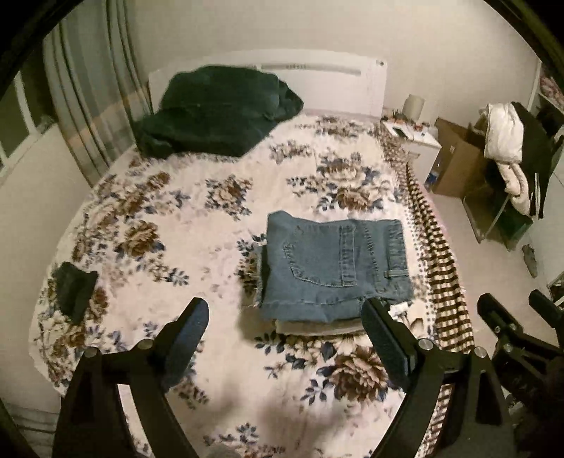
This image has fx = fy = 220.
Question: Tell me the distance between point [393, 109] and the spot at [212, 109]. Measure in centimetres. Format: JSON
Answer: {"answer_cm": 159}

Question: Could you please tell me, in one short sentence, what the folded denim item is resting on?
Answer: The folded denim item is resting on the bed.

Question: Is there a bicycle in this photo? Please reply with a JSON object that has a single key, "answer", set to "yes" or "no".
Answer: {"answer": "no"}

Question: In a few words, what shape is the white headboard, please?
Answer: Long and roughly rectangular

